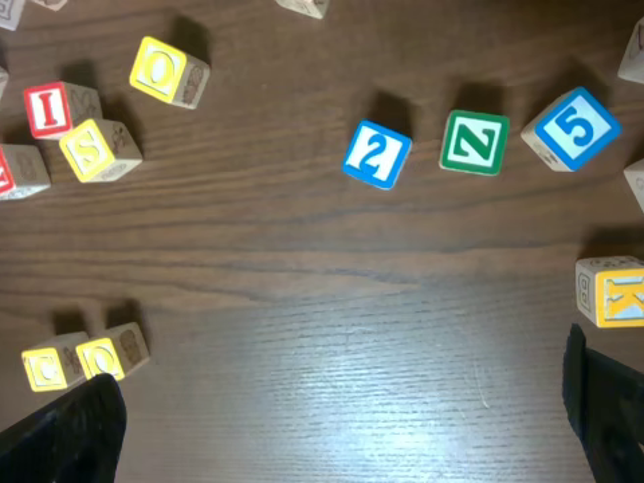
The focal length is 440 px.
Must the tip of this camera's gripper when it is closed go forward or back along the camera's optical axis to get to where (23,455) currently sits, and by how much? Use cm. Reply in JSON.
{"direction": "back", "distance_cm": 2.7}

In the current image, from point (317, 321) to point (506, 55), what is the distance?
195 mm

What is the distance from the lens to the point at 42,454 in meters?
0.072

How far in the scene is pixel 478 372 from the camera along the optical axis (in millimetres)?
271

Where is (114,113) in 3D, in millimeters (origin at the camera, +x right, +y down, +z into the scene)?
(-139, -86, 294)

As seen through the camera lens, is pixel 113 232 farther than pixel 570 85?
Yes

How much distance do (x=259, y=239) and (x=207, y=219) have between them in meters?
0.039

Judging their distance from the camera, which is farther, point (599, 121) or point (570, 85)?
point (570, 85)

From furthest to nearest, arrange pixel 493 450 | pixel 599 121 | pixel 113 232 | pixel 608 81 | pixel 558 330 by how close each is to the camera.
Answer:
pixel 113 232, pixel 493 450, pixel 558 330, pixel 608 81, pixel 599 121

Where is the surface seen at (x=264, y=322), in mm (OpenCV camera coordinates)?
(-38, 55, 296)

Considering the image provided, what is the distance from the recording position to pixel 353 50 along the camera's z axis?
255 mm

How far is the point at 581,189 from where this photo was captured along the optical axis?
24.1 centimetres

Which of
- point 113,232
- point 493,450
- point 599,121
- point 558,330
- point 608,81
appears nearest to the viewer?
point 599,121

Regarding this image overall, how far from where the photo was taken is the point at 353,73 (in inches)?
10.13

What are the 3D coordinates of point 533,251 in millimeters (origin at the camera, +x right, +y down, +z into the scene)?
(124, 6, 252)

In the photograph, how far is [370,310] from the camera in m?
0.279

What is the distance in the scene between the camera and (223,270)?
0.296m

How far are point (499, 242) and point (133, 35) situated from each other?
0.871 feet

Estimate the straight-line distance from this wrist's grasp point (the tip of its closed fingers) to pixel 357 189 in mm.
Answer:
186

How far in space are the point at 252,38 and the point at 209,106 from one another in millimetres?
50

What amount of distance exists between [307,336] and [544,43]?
0.223 m

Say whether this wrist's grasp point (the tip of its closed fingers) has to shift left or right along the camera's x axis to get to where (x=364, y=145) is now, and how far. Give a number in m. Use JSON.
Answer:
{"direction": "right", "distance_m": 0.021}

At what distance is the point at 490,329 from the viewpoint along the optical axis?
265mm

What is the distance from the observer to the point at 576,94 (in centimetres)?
20.8

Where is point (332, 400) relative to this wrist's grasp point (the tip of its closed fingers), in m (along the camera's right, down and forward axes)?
(0.005, 0.073, 0.200)

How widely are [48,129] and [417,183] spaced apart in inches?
9.06
